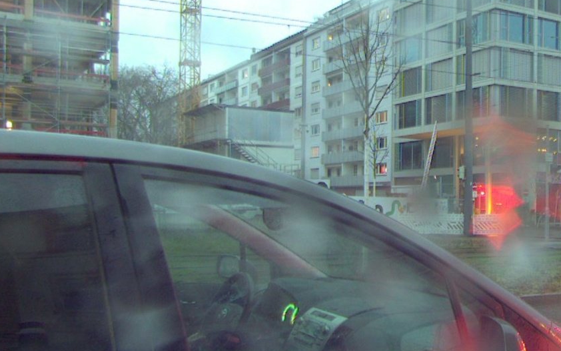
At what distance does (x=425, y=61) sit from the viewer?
62.3 meters

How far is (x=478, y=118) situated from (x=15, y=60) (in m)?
36.0

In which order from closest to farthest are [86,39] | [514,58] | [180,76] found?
[86,39] < [514,58] < [180,76]

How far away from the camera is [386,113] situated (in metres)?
75.4

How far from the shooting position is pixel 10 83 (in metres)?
41.7

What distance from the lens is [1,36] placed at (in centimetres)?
4130

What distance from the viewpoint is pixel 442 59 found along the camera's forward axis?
6025 cm

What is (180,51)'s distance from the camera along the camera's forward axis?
67055 mm

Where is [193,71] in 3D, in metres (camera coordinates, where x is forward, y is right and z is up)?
(66.81, -8.67, 10.03)

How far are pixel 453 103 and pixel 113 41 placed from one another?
30.1 m

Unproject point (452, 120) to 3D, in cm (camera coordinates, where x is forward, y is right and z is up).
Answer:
(5858, 1562, 475)

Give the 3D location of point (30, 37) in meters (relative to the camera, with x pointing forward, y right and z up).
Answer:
(46.64, -17.20, 9.11)

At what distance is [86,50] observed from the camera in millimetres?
49994

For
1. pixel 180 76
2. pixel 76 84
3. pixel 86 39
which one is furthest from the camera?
pixel 180 76

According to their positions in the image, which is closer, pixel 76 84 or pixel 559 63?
pixel 76 84

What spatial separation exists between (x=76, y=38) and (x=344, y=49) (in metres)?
37.8

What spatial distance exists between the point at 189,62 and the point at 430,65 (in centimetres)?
2384

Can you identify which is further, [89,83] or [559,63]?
[559,63]

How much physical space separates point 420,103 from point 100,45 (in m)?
30.1

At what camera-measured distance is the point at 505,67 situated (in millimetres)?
55121

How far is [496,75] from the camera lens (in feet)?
179

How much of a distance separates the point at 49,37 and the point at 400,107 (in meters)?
35.3
